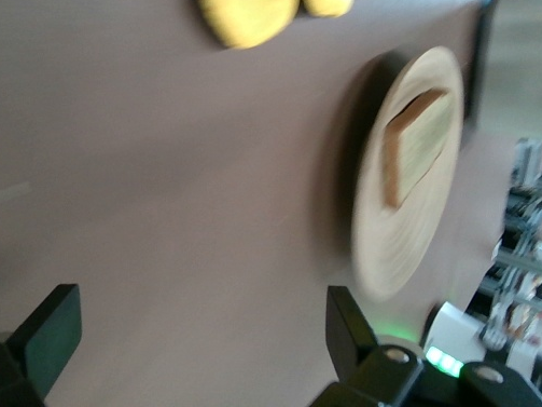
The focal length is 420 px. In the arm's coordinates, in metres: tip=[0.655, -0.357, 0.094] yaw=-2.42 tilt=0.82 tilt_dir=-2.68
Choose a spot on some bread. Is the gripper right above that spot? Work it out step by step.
Bread: at (416, 134)
Going straight down, the gripper lands at: (85, 236)
Offset right in the picture ~ 0.364 m
Offset up in the picture ~ -0.003 m
Picture right, in the arm's axes = (cos(yaw), sin(yaw)) = (cos(-2.42), sin(-2.42)) = (-0.751, -0.661)
Picture up, in the arm's axes = (-sin(yaw), cos(yaw)) = (0.661, -0.751)
Move = offset right * picture right + offset up * picture up = 0.364 * (-0.751, -0.661) + (-0.003) * (0.661, -0.751) = (-0.275, -0.238) m
Goal = tip + move = (0.655, -0.357) + (-0.275, -0.238) = (0.380, -0.595) m
Length of the move = sqrt((-0.275)**2 + (-0.238)**2) = 0.364 m
Lined up (within 0.02 m)? 0.364 >= 0.02, so no
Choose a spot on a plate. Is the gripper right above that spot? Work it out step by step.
Plate: at (390, 239)
Going straight down, the gripper lands at: (85, 236)
Offset right in the picture ~ 0.380 m
Offset up in the picture ~ -0.144 m
Picture right, in the arm's axes = (cos(yaw), sin(yaw)) = (cos(-2.42), sin(-2.42)) = (-0.751, -0.661)
Picture up, in the arm's axes = (-sin(yaw), cos(yaw)) = (0.661, -0.751)
Move = offset right * picture right + offset up * picture up = 0.380 * (-0.751, -0.661) + (-0.144) * (0.661, -0.751) = (-0.381, -0.143) m
Goal = tip + move = (0.655, -0.357) + (-0.381, -0.143) = (0.274, -0.500) m
Length of the move = sqrt((-0.381)**2 + (-0.143)**2) = 0.407 m
Lined up (within 0.02 m)? 0.407 >= 0.02, so no
